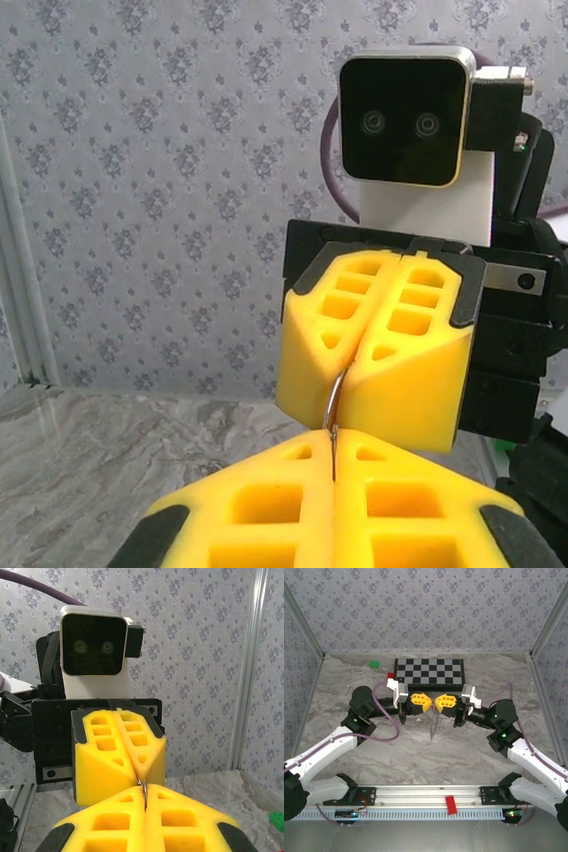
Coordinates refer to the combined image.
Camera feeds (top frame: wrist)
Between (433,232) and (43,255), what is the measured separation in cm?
77.3

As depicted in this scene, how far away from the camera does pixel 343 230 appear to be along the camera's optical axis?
17.2cm

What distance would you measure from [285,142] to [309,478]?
0.65 meters

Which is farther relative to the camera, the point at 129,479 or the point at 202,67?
the point at 202,67

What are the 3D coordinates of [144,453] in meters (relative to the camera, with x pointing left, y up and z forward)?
(0.182, -0.224, 0.627)

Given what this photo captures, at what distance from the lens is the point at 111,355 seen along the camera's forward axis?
84.7 centimetres

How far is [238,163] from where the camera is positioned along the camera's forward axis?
2.280ft

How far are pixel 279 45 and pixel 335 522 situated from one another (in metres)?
0.67

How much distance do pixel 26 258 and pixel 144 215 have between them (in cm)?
22.2

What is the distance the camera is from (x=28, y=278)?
81.0cm

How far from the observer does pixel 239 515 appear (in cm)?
7.2

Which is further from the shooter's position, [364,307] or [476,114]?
[476,114]

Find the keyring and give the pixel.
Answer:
[334, 396]

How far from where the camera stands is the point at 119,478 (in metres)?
0.59

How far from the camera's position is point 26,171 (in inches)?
29.70

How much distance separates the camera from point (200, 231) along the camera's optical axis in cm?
74.1

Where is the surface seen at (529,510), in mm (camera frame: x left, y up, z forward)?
(-230, -213, 412)

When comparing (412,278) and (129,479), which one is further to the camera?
(129,479)
